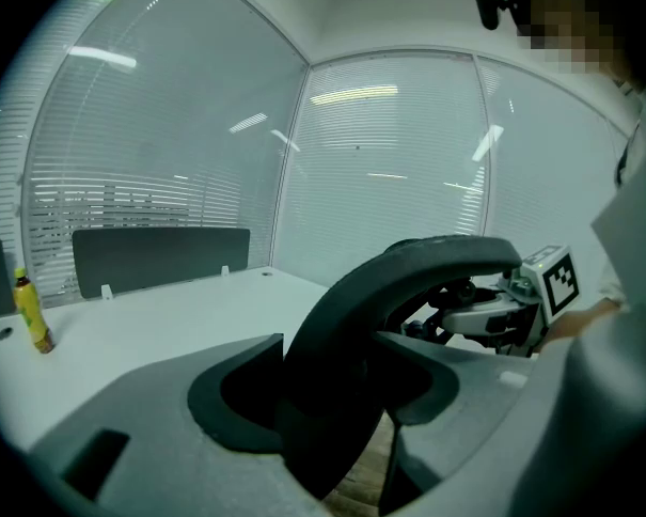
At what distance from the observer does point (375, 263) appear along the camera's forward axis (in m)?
0.068

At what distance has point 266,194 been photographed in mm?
964

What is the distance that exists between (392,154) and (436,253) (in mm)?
895

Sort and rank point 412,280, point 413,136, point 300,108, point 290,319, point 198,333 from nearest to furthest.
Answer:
point 412,280
point 198,333
point 290,319
point 413,136
point 300,108

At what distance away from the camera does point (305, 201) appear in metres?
0.961

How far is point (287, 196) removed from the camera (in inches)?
40.19

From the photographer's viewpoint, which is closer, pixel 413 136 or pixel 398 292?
pixel 398 292

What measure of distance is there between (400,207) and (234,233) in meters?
0.870

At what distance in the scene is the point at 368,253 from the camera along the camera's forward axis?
32.23 inches

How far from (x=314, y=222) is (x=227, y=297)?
613 millimetres

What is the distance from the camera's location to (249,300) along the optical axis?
2.054 ft

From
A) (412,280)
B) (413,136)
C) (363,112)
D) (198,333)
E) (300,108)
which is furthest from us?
(300,108)

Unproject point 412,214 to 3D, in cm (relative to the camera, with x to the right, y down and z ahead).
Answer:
(43.4, -21.5, 70.3)

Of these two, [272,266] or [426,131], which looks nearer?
[426,131]

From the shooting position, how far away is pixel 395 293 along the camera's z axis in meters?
0.065

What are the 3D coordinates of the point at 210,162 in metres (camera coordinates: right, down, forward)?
(-0.530, -0.448, 0.603)

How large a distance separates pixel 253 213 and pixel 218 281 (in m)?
0.446

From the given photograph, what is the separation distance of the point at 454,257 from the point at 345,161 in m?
0.942

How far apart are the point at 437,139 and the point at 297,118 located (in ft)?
3.070

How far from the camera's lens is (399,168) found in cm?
70.1

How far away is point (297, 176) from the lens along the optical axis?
0.974 metres

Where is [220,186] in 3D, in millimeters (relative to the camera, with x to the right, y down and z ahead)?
(-511, -357, 685)
